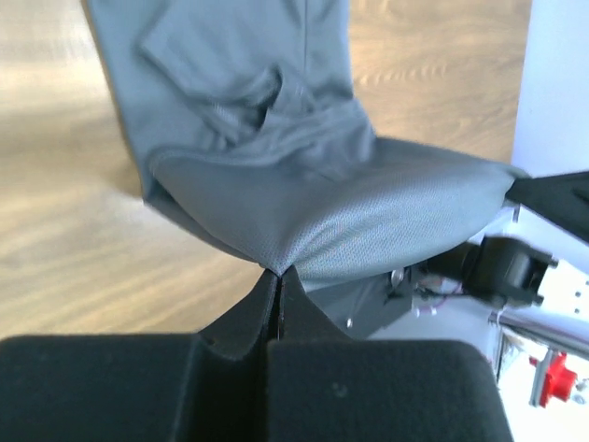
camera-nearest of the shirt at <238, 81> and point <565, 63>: the shirt at <238, 81>
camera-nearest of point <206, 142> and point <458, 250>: point <206, 142>
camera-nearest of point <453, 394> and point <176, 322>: point <453, 394>
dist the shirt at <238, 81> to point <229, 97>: 0.7 in
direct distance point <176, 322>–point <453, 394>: 12.0 in
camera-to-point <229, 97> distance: 11.0 in
